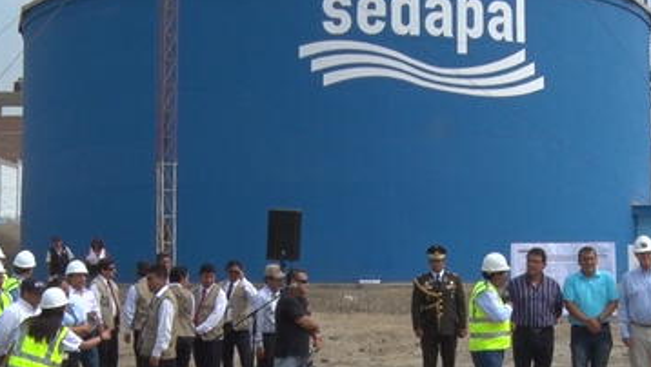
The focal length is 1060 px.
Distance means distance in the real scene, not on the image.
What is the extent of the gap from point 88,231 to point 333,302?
644cm

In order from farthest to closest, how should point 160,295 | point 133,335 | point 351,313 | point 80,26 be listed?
point 80,26
point 351,313
point 133,335
point 160,295

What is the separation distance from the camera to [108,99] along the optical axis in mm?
24986

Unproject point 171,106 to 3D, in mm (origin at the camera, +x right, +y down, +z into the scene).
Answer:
(-3263, -1641, 22565)

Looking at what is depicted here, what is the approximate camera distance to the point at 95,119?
25.2 metres

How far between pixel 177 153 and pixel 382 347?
7877 mm

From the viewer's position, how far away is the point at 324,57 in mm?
23280

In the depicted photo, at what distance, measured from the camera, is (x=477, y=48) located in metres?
23.8

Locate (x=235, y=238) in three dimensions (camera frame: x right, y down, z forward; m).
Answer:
(-1.95, 1.20, 23.04)

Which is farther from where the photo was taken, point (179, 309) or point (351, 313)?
point (351, 313)

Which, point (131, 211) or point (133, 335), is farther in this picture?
point (131, 211)

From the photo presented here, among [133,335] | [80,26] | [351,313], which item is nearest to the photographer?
[133,335]

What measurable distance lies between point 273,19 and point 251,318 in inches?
474

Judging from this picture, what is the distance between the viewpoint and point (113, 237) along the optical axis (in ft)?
79.4

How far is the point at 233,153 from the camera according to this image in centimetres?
2336

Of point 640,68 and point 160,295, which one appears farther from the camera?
point 640,68

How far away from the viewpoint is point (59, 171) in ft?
85.9

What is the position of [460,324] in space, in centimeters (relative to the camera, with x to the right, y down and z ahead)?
(154, 160, 1210)

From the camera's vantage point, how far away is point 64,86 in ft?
86.4

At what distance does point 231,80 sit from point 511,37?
6451 mm

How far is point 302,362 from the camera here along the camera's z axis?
10.7m

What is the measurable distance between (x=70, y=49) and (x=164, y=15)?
5.99 meters

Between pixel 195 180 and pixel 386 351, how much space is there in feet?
25.3
